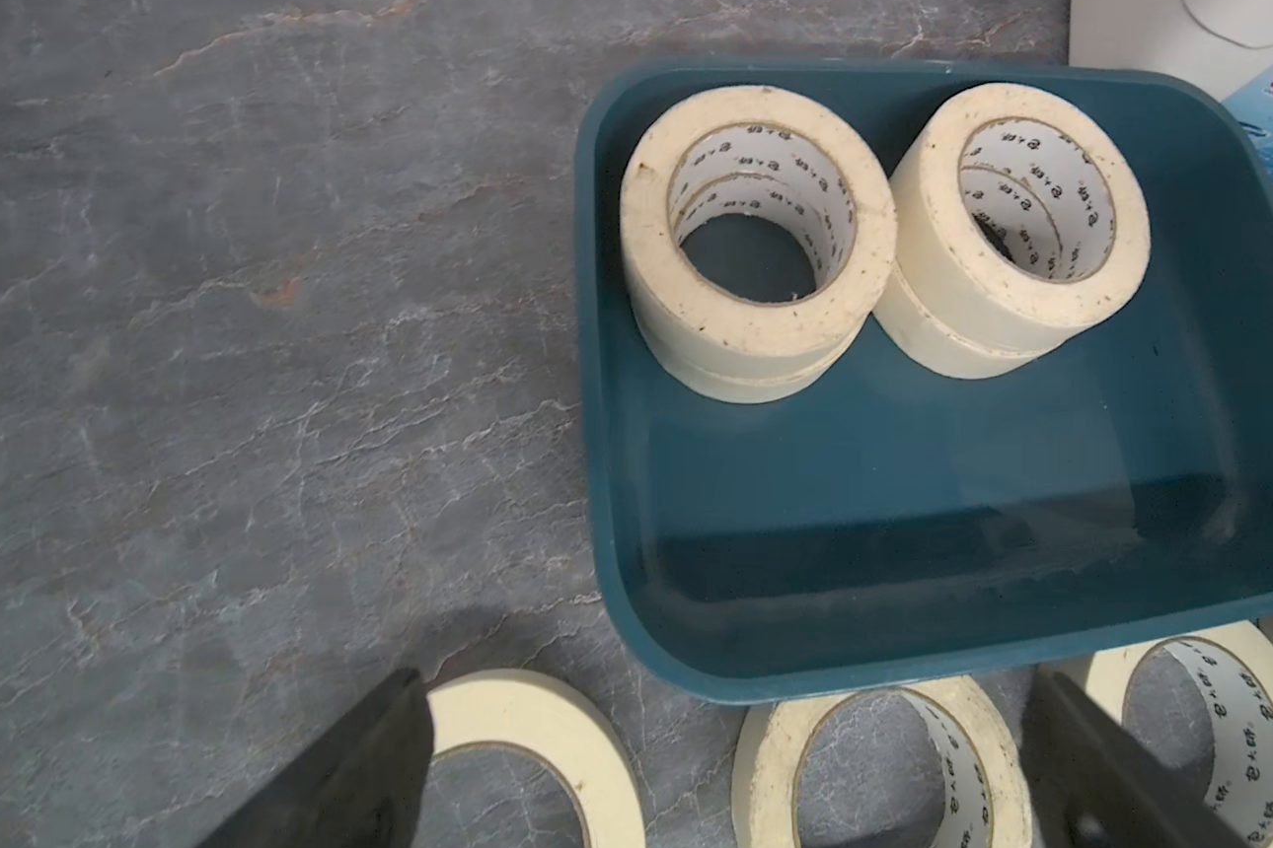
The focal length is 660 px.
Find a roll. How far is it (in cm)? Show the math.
Pixel: (747, 149)
Edge pixels: (622, 251), (895, 236)
Size in the image = √((895 - 622)² + (251 - 236)²) = 273 px
Actual size ≈ 11.3 cm
Depth = focal length · actual size / size in the image = 660 · 11.3 / 273 = 27.3 cm
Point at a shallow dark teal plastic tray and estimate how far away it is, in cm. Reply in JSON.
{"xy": [892, 527], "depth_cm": 31.5}
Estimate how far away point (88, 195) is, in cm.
30.2
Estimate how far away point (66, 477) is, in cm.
26.6
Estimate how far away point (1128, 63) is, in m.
0.37
